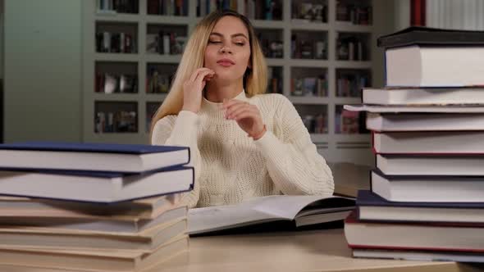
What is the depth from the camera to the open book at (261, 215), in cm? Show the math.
Opposite edges: (187, 219), (355, 205)
True size across the view ~ 28.7 cm
Size in the image = sqrt((355 - 187)**2 + (219 - 205)**2) = 169 px
Focal length ~ 680 px
Distance from the camera = focal length * true size / size in the image = 680 * 28.7 / 169 = 115.5 cm
